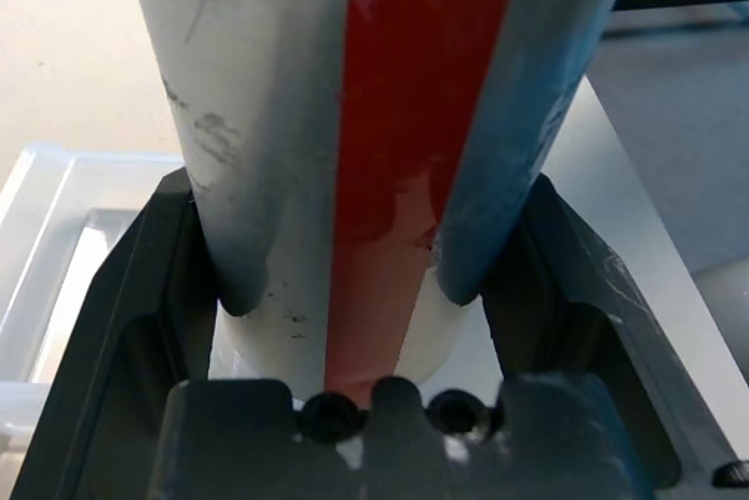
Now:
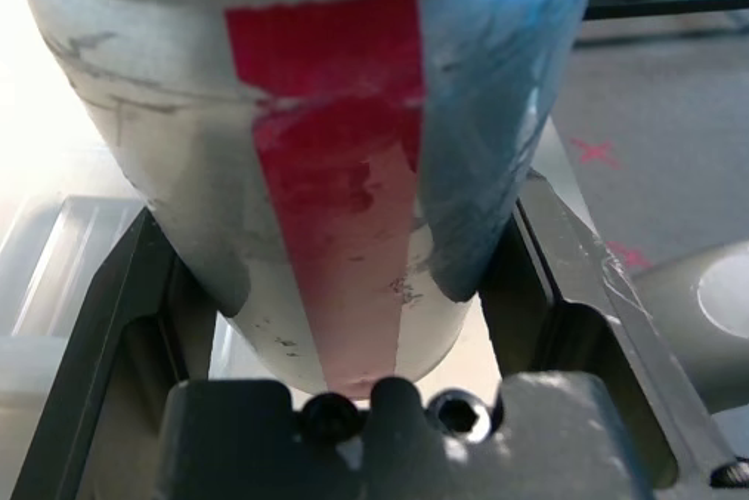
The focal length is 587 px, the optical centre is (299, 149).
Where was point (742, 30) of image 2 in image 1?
[745, 21]
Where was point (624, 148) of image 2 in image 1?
[632, 143]
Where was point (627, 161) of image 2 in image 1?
[635, 157]
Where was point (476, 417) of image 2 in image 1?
on the gripper
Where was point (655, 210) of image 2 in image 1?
[665, 206]
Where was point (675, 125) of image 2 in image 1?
[683, 118]
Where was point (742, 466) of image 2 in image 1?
on the gripper
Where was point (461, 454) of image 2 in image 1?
on the gripper
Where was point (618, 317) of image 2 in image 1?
on the gripper
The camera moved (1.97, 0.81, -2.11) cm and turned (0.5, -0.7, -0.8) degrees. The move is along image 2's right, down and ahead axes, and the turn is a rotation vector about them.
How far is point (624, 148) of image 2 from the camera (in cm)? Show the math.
Match in image 1: (632, 143)
Lens distortion: small
Without the rotation = (632, 143) rotated by (-0.5, 0.7, 0.8) degrees = (642, 153)
Parallax in x = 642 − 624 = 18 px
Pixels from centre = 642 − 299 = 343 px
Depth = (focal length × move right − pixels from centre × move ahead) ÷ parallax = (587 × 1.97 − 343 × (-2.11)) ÷ 18 = (1156.39 − (-723.73)) ÷ 18 = 1880.12 ÷ 18 = 104.5 cm
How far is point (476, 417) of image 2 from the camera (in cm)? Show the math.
Match in image 1: it moves with the camera, so can't triangulate
Depth ≈ 6.1 cm
